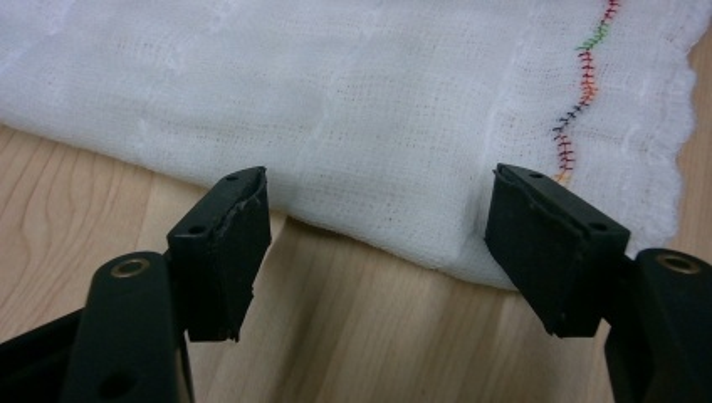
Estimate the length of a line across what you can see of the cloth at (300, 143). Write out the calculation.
Physical span ≈ 19.0 cm
Edge pixels: (69, 143), (682, 143)
Apparent span = 682 - 69 = 613 px
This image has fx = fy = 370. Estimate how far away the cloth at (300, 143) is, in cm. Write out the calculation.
Distance = focal length × physical span / apparent span = 370 × 19.0 / 613 = 11.5 cm
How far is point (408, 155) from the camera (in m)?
0.108
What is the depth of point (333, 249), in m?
0.108
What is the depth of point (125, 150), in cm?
11.5
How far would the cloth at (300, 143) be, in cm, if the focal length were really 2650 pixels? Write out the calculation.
Distance = focal length × physical span / apparent span = 2650 × 19.0 / 613 = 82.1 cm
